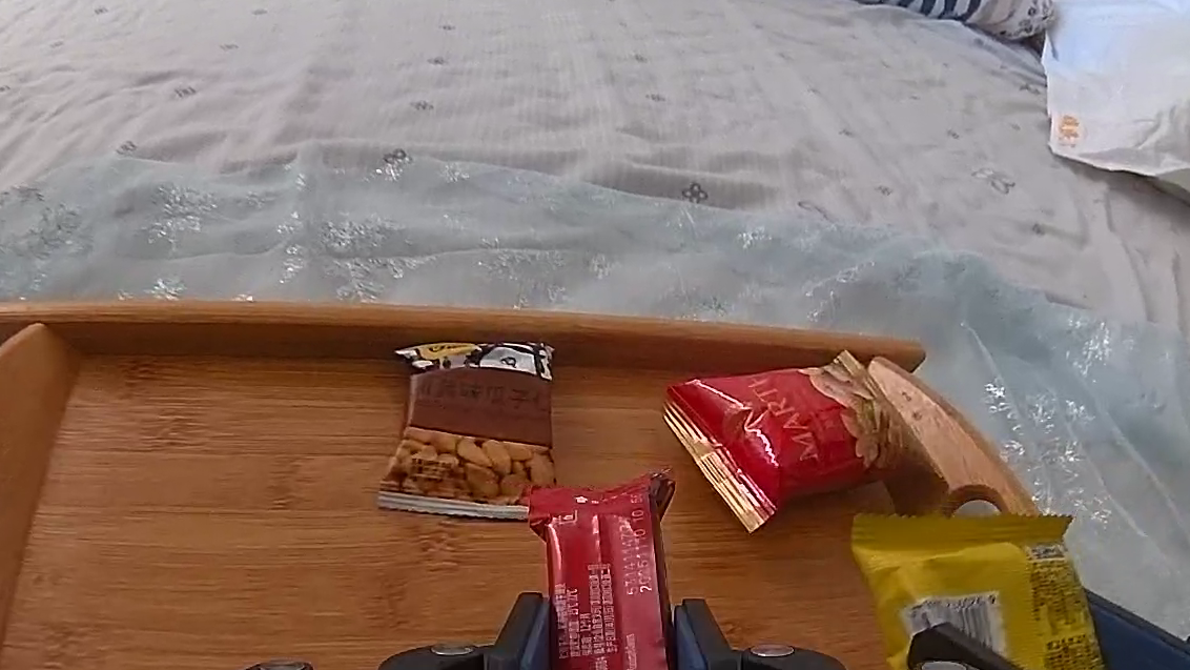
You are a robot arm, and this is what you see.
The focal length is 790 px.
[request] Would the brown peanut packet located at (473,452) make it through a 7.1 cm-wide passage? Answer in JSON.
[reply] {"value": true}
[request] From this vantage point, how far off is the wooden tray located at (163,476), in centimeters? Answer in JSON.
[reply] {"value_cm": 21.1}
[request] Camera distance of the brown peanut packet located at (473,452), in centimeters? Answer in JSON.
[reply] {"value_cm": 23.5}
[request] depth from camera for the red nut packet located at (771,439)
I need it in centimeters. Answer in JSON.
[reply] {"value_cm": 23.9}
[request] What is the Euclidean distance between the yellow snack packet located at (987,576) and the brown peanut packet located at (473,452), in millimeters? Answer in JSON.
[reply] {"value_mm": 151}
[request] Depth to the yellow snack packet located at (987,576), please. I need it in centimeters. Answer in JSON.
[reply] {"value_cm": 18.6}
